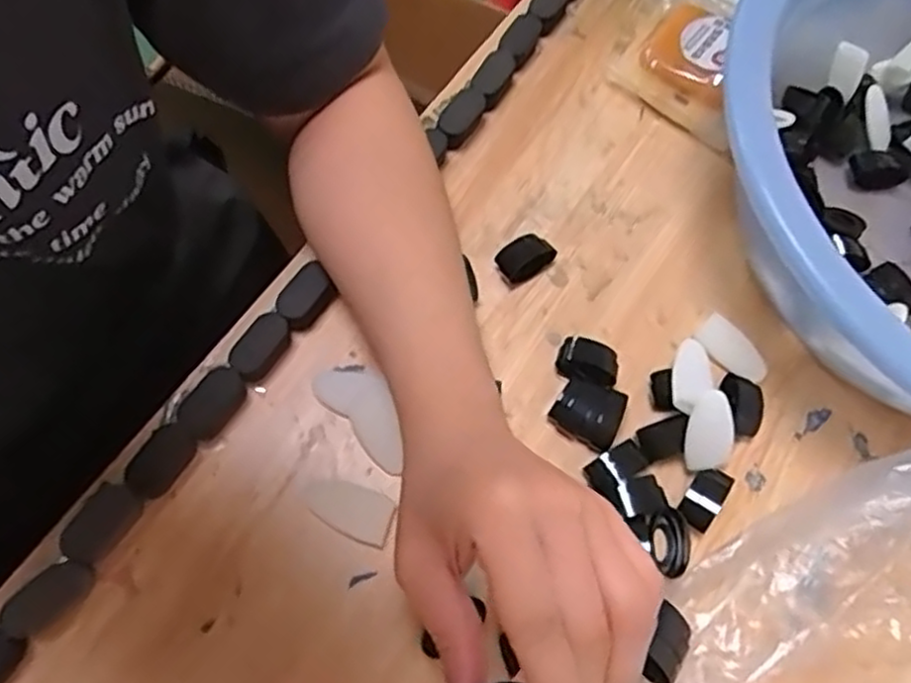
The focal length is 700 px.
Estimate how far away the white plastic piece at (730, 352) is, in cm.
40.0
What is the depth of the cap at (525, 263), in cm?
40.4
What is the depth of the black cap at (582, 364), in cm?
38.8
